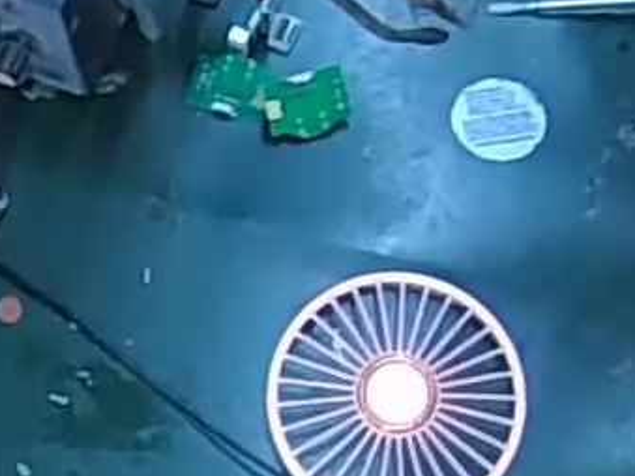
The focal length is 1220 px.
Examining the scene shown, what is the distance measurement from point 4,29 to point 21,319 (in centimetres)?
10.2

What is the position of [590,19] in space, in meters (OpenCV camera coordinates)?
(0.104, -0.083, 0.477)

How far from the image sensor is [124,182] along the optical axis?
45.2cm

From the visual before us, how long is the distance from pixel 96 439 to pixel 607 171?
0.688ft

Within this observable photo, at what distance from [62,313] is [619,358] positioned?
20.0 cm

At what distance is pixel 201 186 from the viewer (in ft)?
1.497

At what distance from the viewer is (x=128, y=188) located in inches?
17.77

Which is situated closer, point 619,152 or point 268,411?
point 268,411

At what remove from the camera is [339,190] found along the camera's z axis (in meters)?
0.454

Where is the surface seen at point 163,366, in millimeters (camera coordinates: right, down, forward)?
(-55, 46, 433)

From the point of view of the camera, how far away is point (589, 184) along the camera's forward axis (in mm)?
451

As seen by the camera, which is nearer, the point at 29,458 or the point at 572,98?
the point at 29,458

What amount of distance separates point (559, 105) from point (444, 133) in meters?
0.044

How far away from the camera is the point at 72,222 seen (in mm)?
446

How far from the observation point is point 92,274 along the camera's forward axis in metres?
0.442

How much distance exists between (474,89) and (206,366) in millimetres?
145

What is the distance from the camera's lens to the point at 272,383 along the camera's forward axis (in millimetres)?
418

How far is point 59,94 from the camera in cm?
45.5

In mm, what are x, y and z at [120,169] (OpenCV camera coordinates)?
(-73, -25, 454)

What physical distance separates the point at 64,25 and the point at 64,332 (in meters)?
0.109
